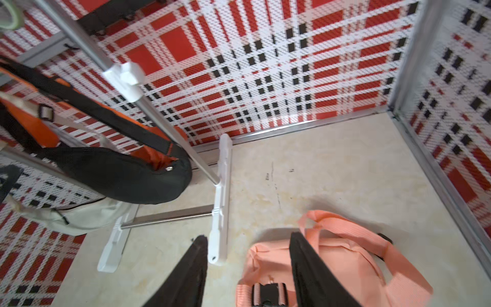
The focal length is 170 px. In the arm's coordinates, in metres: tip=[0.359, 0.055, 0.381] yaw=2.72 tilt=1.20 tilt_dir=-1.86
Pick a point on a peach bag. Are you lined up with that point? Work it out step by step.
Peach bag: at (343, 253)
Spot straight below the gripper: (306, 295)
Error right in the image: about 0.090 m
Error up in the image: about 0.061 m
Image right, in the arm's axes = (cos(yaw), sin(yaw)) = (cos(2.72), sin(2.72)) = (-0.912, 0.409)
Image up, in the arm's axes = (-sin(yaw), cos(yaw)) = (-0.409, -0.912)
Move = error right * image right + error up * image up = 0.090 * (-0.912, 0.409) + 0.061 * (-0.409, -0.912) = (-0.107, -0.019) m
Goal = tip + move = (0.359, 0.055) + (-0.107, -0.019) = (0.252, 0.036) m
Length of the move = sqrt((-0.107)^2 + (-0.019)^2) = 0.109 m
Lined up (within 0.02 m)? 0.109 >= 0.02, so no
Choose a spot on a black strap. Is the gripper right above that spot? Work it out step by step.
Black strap: at (48, 86)
Spot straight below the gripper: (306, 295)
Error right in the image: about -0.296 m
Error up in the image: about 0.213 m
Image right, in the arm's axes = (cos(yaw), sin(yaw)) = (cos(2.72), sin(2.72)) = (-0.912, 0.409)
Image up, in the arm's axes = (-sin(yaw), cos(yaw)) = (-0.409, -0.912)
Move = error right * image right + error up * image up = -0.296 * (-0.912, 0.409) + 0.213 * (-0.409, -0.912) = (0.183, -0.315) m
Goal = tip + move = (0.359, 0.055) + (0.183, -0.315) = (0.542, -0.260) m
Length of the move = sqrt(0.183^2 + (-0.315)^2) = 0.364 m
Lined up (within 0.02 m)? 0.364 >= 0.02, so no
